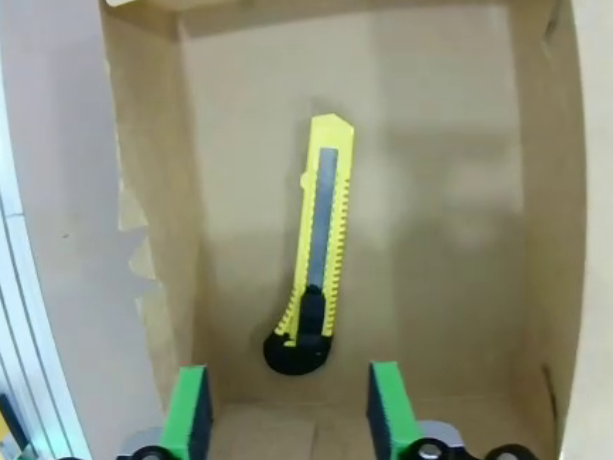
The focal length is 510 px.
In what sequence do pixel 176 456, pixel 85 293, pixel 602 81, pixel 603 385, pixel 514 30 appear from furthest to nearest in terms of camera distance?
pixel 85 293 > pixel 514 30 > pixel 603 385 > pixel 602 81 > pixel 176 456

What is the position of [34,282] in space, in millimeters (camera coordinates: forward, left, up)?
(465, 273, -51)

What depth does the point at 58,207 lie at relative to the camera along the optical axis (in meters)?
0.296

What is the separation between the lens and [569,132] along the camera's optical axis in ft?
0.605

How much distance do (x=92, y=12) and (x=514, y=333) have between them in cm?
30.8

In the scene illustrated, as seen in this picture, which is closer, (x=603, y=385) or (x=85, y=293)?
(x=603, y=385)

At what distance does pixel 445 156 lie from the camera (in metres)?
0.259

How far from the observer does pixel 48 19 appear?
0.269 m

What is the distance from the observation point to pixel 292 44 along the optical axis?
25.8 cm

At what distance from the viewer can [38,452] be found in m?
0.516

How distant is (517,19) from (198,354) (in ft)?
0.787

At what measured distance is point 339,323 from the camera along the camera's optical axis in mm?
289

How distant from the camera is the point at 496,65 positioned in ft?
0.800

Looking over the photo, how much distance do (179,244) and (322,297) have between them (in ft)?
0.267

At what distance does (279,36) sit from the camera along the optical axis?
25.8 centimetres

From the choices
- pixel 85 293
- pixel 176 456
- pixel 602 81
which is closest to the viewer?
pixel 176 456

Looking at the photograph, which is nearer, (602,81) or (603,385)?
(602,81)

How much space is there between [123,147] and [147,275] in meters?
0.058

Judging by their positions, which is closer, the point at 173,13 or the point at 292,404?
the point at 173,13

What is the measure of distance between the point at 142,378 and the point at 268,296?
108mm

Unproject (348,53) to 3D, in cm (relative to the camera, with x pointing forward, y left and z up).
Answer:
(25.4, -2.2, 9.2)

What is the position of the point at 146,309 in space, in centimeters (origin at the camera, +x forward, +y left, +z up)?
(21.8, 7.1, -3.5)

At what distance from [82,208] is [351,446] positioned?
0.686ft
